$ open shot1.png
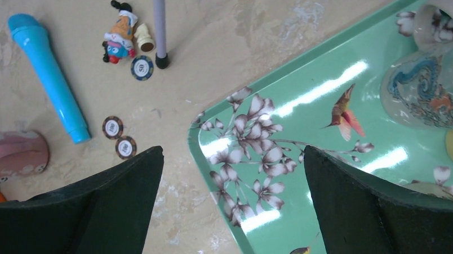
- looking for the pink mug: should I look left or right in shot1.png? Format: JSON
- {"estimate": "left"}
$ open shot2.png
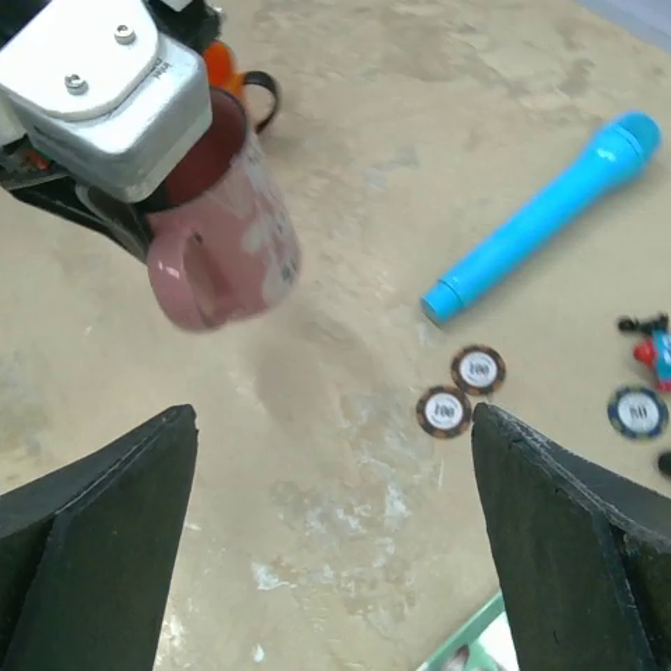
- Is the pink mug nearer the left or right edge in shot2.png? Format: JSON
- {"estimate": "left"}
